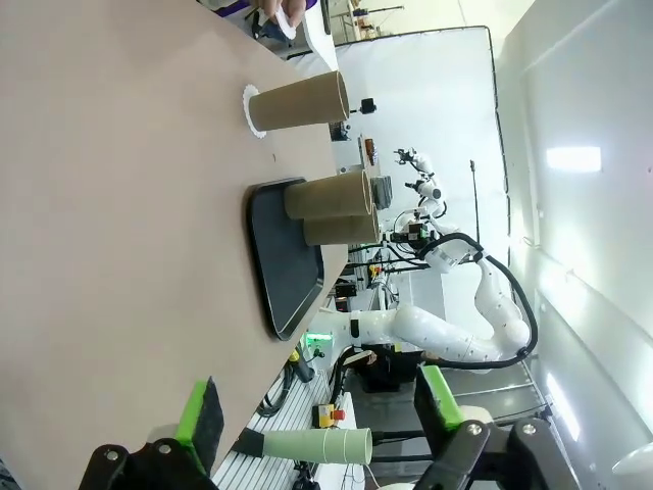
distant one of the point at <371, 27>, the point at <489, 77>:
point at <371, 27>
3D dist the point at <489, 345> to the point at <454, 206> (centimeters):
283
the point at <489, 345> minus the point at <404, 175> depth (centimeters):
-256
